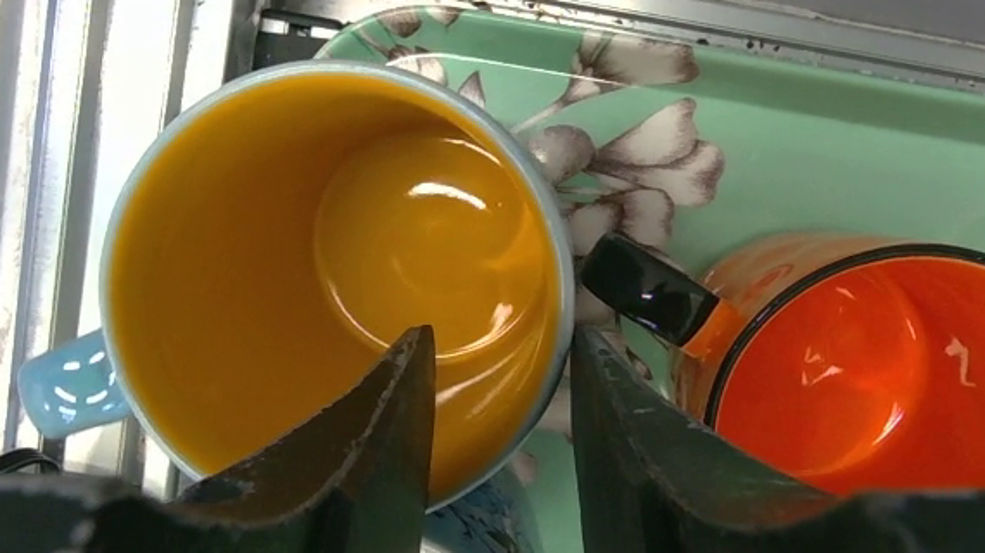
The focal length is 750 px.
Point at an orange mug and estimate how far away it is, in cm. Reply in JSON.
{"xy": [889, 363], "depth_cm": 23.0}
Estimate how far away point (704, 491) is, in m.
0.07
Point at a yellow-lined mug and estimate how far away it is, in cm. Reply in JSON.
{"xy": [339, 216], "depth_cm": 17.2}
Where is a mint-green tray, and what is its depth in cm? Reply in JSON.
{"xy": [740, 147], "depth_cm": 23.4}
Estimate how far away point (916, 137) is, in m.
0.23
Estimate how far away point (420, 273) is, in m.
0.17
